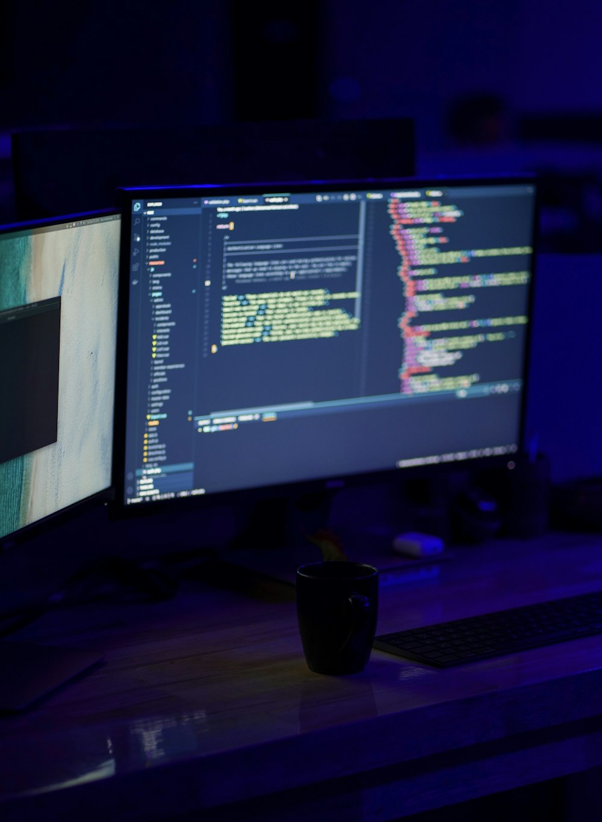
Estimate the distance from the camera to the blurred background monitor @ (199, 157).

The depth is 2.19 m.

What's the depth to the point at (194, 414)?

2.11 m.

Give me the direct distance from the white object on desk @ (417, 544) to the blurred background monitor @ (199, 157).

Estimated: 0.53 m.

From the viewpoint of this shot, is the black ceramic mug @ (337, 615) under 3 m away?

yes

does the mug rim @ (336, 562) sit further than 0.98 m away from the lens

yes

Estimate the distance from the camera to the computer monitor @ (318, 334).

About 2.16 m.

